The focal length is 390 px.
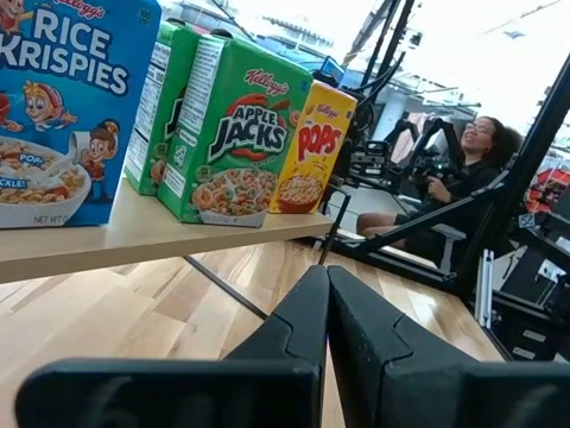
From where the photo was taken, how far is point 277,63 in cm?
24.9

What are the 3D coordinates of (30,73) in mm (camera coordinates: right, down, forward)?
(-103, -57, 158)

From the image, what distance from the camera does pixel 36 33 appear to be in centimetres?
15.4

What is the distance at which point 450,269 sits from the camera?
0.844 m

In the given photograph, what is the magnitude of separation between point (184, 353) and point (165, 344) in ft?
0.069

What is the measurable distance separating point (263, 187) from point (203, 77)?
0.086 metres

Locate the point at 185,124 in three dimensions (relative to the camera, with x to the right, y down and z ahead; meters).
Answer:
(-0.063, -0.057, 0.248)

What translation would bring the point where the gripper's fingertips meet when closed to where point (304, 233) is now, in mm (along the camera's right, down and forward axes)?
(6, -2, 251)

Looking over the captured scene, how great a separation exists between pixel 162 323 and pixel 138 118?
0.697 feet

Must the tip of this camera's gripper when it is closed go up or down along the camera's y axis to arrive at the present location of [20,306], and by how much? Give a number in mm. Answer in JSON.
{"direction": "down", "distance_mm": 63}

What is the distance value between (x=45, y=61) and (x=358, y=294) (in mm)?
159

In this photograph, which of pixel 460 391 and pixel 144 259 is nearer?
pixel 460 391

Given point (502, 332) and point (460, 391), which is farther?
point (502, 332)

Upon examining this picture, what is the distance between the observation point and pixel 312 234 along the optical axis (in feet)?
1.229

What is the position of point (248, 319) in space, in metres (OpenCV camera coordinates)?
(-0.042, 0.124, 0.454)

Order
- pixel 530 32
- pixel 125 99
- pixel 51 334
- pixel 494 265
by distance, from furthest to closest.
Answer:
pixel 530 32 > pixel 494 265 > pixel 51 334 > pixel 125 99

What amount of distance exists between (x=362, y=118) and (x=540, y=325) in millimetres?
565

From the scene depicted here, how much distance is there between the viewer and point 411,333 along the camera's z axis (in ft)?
0.216

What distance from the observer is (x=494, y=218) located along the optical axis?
72.5 cm

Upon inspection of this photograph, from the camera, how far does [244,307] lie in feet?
1.553

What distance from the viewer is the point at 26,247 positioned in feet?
0.570

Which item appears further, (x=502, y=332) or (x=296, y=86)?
(x=502, y=332)

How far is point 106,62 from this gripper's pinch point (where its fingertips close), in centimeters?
14.6

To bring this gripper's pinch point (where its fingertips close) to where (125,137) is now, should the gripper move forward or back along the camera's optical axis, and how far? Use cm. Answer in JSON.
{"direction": "forward", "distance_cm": 8.7}

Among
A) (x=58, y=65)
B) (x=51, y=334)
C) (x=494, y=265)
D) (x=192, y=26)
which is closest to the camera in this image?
(x=58, y=65)

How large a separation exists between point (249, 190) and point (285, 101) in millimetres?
66

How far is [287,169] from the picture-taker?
34.7 centimetres
